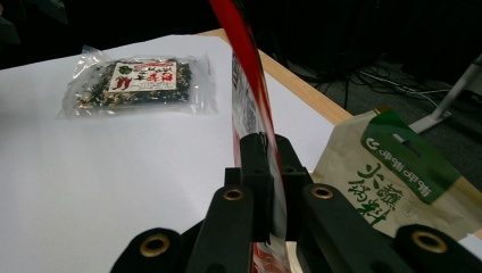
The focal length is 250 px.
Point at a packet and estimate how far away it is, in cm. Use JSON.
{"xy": [166, 82], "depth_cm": 47.4}
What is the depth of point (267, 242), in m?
0.085
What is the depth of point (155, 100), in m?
0.444
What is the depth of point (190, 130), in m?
0.415
